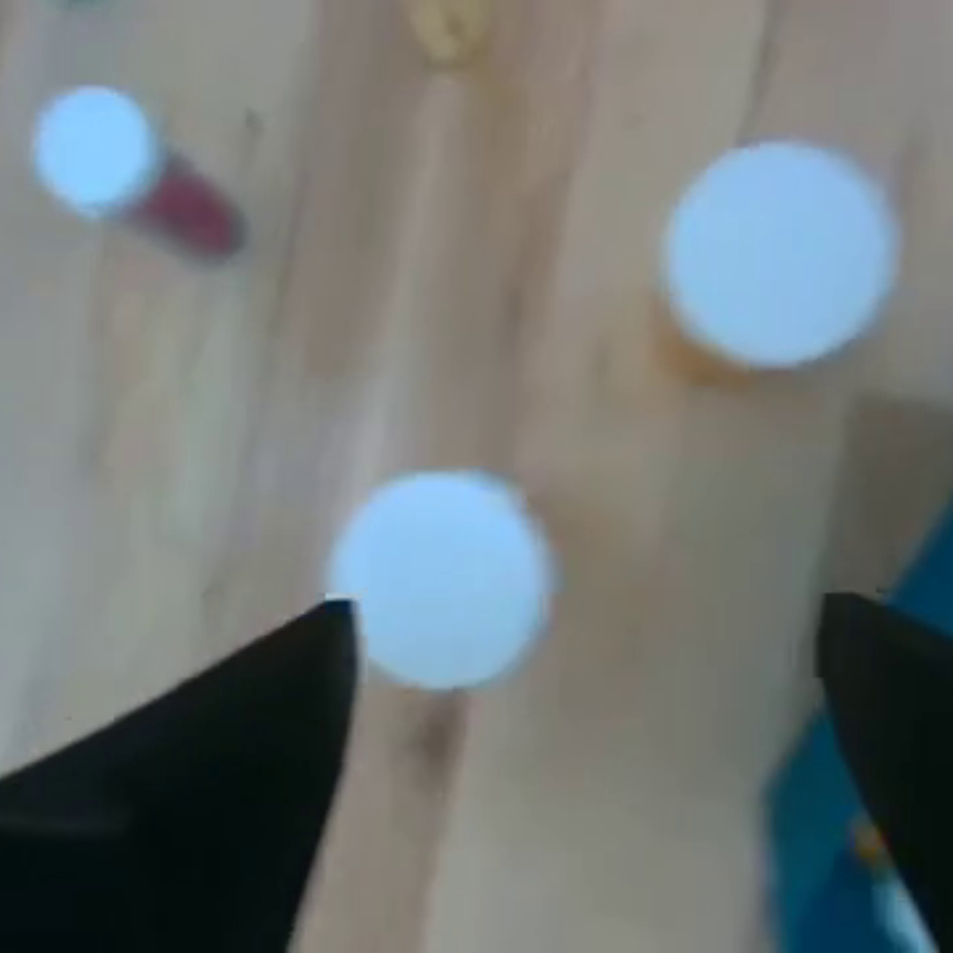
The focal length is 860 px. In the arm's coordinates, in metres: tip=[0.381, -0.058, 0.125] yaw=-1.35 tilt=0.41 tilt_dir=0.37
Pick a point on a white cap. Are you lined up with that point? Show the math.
White cap: at (440, 575)
Going straight down, the gripper lands at: (571, 578)
Error right in the image ≈ -0.028 m
Error up in the image ≈ 0.004 m
Image right, in the arm's axes = (cos(yaw), sin(yaw)) = (cos(-1.35), sin(-1.35)) = (0.219, -0.976)
Image up, in the arm's axes = (-sin(yaw), cos(yaw)) = (0.976, 0.219)
Move = error right * image right + error up * image up = -0.028 * (0.219, -0.976) + 0.004 * (0.976, 0.219) = (-0.002, 0.028) m
Goal = tip + move = (0.381, -0.058) + (-0.002, 0.028) = (0.379, -0.030) m
Length of the move = sqrt((-0.002)^2 + 0.028^2) = 0.028 m
Lined up (within 0.02 m)? 0.028 >= 0.02, so no
